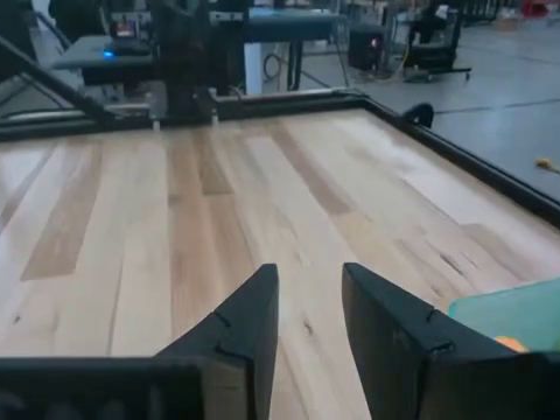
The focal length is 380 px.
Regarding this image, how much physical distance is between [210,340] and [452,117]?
146.05 inches

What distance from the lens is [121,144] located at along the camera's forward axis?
62.7 centimetres

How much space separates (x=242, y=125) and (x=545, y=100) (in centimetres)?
408.8

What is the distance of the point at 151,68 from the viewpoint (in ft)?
1.835

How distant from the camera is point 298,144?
2.014 feet

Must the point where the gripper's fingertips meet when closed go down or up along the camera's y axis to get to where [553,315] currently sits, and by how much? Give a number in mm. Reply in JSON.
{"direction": "down", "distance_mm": 44}

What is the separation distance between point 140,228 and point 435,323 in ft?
1.251

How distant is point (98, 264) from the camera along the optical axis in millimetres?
353

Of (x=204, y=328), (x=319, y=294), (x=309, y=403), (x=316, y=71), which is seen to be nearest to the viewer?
(x=204, y=328)

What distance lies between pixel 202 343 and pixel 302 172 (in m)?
0.472

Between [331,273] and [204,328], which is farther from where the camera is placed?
[331,273]

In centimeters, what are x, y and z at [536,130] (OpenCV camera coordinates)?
(204.9, -64.0, 304.3)

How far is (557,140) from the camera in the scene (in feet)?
9.331

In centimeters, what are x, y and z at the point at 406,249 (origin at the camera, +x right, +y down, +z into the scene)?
(12.4, 3.8, 37.2)

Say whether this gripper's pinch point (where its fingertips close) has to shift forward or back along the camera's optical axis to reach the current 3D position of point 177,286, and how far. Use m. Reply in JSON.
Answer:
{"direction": "forward", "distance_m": 0.218}

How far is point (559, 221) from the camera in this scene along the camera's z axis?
0.400 meters

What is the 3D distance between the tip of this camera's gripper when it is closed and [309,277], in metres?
0.232

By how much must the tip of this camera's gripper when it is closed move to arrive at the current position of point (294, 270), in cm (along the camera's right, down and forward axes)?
(0.4, 3.6, 23.6)

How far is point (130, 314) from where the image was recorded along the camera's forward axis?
0.980 ft

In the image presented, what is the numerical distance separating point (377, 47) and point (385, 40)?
4.71 inches

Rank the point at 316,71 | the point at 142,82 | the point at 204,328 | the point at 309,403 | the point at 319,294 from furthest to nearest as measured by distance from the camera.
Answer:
1. the point at 316,71
2. the point at 142,82
3. the point at 319,294
4. the point at 309,403
5. the point at 204,328

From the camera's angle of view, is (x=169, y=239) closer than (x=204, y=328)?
No

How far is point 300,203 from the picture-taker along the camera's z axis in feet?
1.471

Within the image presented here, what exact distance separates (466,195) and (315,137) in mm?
268

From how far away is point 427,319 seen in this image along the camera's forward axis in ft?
0.231

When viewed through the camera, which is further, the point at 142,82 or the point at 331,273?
the point at 142,82

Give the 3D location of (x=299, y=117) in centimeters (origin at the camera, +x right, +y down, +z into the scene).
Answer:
(3.7, -18.0, 73.8)
